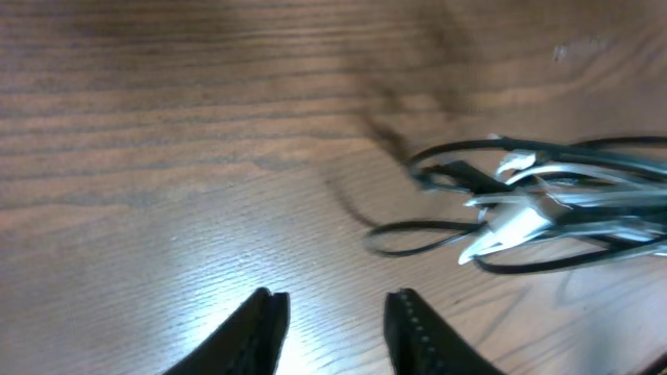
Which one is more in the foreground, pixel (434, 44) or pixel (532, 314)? Pixel (434, 44) is in front.
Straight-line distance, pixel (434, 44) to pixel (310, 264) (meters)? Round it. roughly 0.20 meters
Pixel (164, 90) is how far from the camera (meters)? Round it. Around 0.21 meters.
